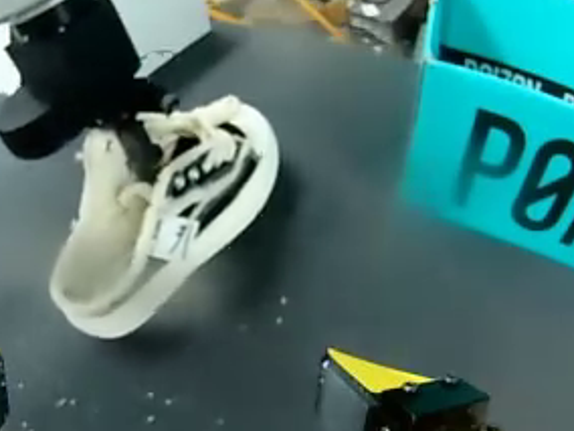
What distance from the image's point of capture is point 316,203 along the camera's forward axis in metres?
0.408

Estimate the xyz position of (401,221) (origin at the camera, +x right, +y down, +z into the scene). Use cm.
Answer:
(10.8, 0.6, 39.2)

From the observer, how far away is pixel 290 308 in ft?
1.108

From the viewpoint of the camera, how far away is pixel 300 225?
0.391m

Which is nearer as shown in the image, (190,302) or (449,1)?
(190,302)

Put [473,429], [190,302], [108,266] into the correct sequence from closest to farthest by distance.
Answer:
1. [473,429]
2. [108,266]
3. [190,302]

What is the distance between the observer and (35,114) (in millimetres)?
221

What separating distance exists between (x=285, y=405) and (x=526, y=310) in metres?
0.222

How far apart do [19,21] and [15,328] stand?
268mm

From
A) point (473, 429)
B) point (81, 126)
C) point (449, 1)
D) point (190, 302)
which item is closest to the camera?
point (473, 429)

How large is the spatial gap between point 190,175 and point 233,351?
141mm

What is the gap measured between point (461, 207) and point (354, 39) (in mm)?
1666

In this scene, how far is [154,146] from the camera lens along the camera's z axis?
0.326 meters

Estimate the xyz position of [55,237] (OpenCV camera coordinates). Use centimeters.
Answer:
(-23.1, 2.3, 38.4)

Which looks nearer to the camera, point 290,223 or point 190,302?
point 190,302

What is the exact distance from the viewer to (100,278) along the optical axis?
0.305 meters

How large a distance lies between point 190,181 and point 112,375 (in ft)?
0.547

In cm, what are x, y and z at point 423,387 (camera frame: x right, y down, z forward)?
(3.4, 3.9, 9.2)

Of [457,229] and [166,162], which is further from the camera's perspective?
[457,229]

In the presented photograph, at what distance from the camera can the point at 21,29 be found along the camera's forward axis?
0.706 ft

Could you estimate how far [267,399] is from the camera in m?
0.290

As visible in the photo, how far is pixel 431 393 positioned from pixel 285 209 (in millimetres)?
321

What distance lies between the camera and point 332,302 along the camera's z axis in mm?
341
